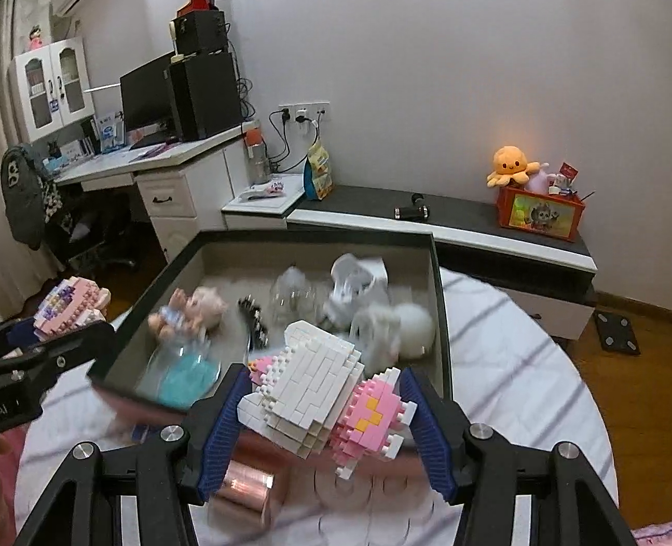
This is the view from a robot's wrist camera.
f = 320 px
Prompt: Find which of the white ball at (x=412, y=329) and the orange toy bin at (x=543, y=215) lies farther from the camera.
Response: orange toy bin

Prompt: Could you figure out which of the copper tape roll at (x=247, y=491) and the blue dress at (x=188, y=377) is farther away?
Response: blue dress

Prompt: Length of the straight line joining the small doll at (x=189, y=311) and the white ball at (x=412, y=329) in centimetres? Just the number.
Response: 20.6

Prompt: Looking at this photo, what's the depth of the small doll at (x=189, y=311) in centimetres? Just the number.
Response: 28.5

